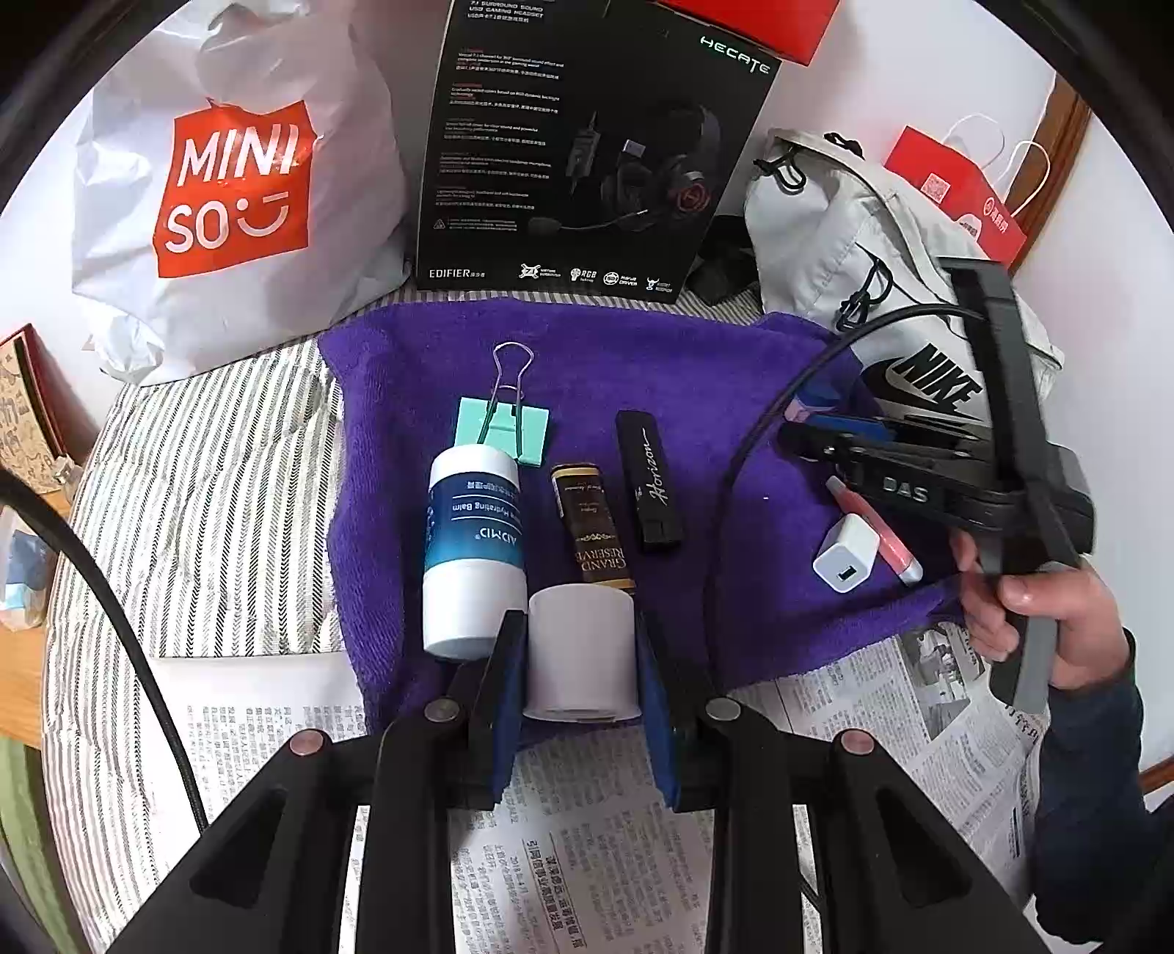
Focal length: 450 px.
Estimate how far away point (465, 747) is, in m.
0.07
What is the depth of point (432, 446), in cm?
19.8
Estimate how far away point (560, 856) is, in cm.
12.5
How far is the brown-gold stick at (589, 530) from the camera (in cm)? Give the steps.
Actual span ≈ 2.0 cm
Opposite edges: (570, 536), (615, 523)
Span in the image = √((615 - 570)² + (536 - 523)²) = 47 px
Distance from the camera = focal length × actual span / span in the image = 450 × 2.0 / 47 = 19.1 cm
